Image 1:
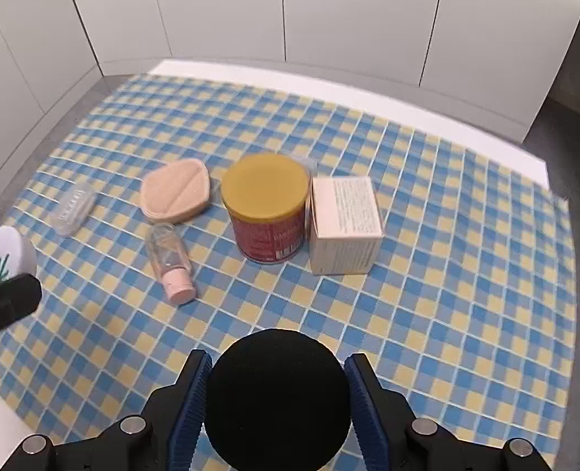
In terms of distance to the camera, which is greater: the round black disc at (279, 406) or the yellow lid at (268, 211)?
the yellow lid
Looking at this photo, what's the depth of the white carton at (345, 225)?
8.3in
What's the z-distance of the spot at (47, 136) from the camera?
43.5in
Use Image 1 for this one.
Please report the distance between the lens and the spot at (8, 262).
4.6in
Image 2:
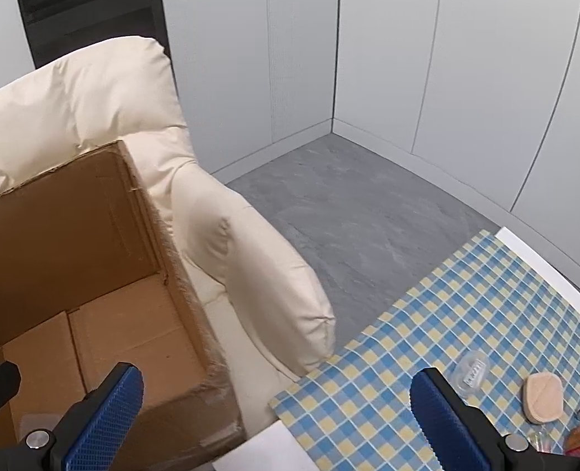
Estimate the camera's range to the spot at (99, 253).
14.9in
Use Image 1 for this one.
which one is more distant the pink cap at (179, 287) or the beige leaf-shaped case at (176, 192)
the beige leaf-shaped case
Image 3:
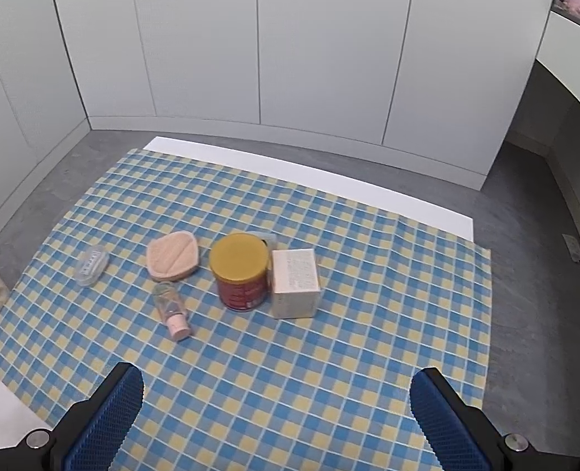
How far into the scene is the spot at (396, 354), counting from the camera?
12.6in
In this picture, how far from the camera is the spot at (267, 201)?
17.9in
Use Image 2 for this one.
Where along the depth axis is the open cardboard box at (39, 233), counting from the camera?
12.2in
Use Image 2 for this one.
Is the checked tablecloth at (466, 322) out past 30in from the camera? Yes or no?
no
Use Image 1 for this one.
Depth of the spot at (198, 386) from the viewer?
3.7in
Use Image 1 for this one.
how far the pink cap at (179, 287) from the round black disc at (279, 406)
5.5in
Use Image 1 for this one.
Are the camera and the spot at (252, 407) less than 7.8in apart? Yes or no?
yes
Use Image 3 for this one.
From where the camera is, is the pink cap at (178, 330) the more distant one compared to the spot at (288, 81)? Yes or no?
no
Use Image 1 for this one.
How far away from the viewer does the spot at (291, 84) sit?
15.3in
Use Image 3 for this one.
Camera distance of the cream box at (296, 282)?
12.3in
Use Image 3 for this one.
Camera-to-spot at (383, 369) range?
12.2in
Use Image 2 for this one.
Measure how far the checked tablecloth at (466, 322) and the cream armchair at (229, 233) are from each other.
11.9in
